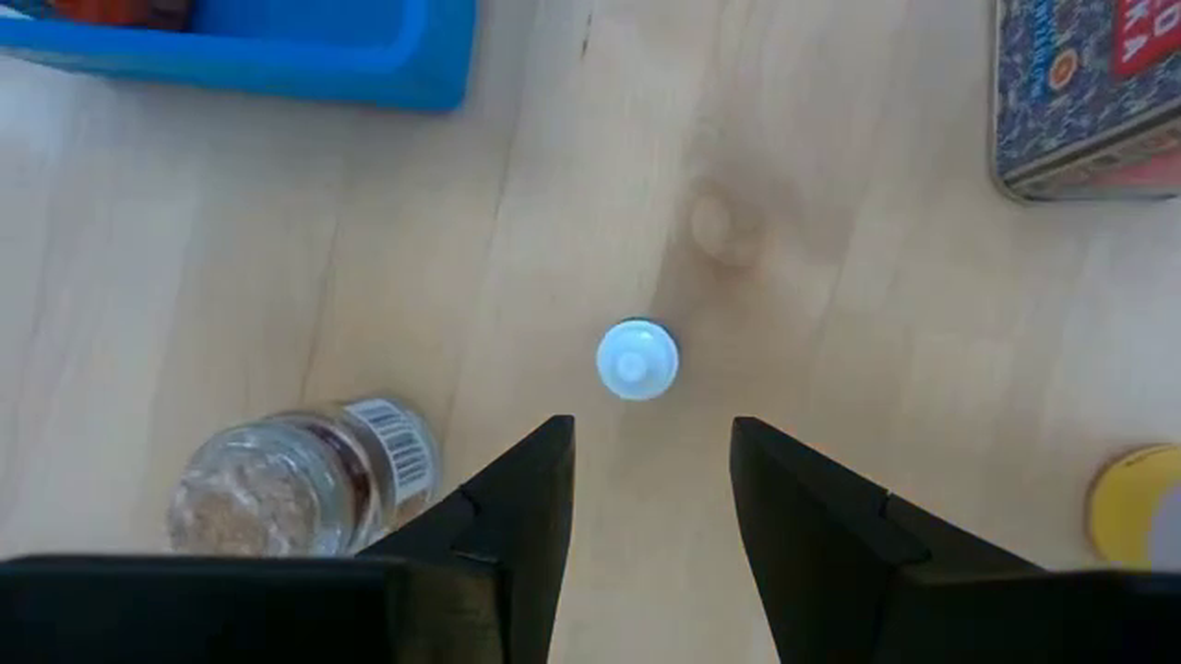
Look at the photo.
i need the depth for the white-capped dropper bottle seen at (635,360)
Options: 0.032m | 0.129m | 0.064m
0.129m
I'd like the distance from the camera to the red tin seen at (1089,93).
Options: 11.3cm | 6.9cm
11.3cm
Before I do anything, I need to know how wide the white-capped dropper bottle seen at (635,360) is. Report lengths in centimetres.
1.9cm.
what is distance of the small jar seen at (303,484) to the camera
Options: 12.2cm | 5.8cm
12.2cm
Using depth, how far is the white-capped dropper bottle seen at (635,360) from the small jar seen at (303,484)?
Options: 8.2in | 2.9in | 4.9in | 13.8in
2.9in
